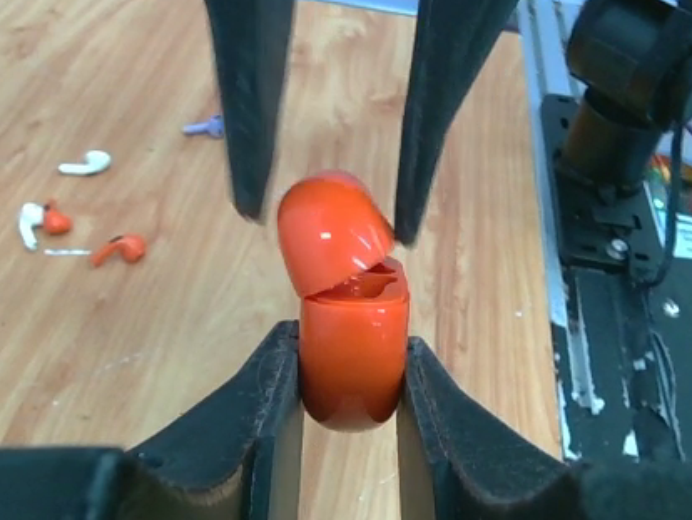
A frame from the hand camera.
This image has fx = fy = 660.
Which of the spot at pixel (x=278, y=62) or the spot at pixel (x=24, y=35) is the shorter distance from the camera? -> spot at pixel (x=278, y=62)
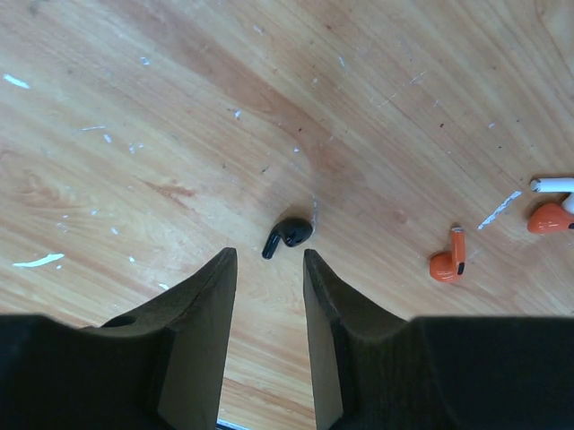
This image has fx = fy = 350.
Which of the spot at pixel (x=109, y=255) or the spot at pixel (x=62, y=121) is the shorter distance from the camera? -> spot at pixel (x=62, y=121)
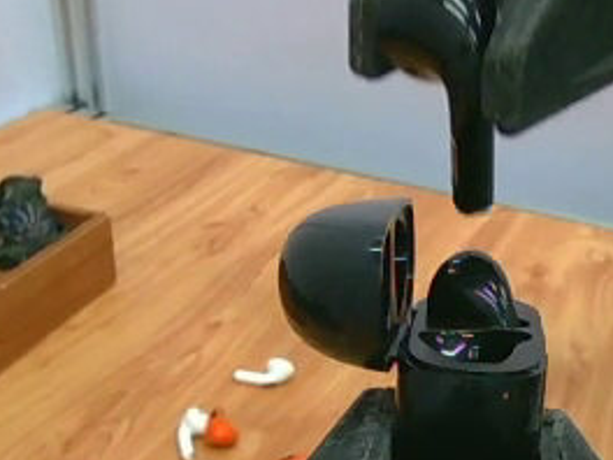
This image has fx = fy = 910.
Which of the spot at pixel (x=298, y=112) or the spot at pixel (x=212, y=451) is the shorter distance from the camera? -> spot at pixel (x=212, y=451)
